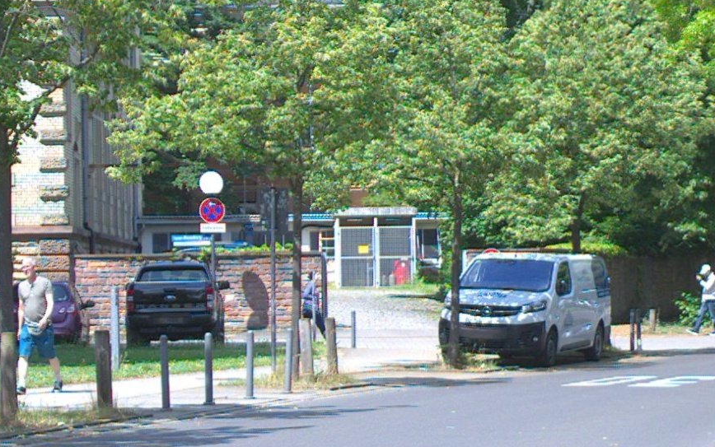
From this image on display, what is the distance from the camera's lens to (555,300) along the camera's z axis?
4689 centimetres

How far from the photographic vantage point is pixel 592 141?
171ft

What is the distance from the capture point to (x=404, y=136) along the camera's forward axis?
38330mm

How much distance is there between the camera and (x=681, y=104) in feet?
168

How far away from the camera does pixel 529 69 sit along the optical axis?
45.3 metres

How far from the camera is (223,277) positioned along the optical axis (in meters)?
55.1

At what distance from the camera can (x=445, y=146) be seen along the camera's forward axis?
43351 millimetres

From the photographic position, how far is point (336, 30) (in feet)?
119

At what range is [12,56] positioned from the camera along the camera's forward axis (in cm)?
2295
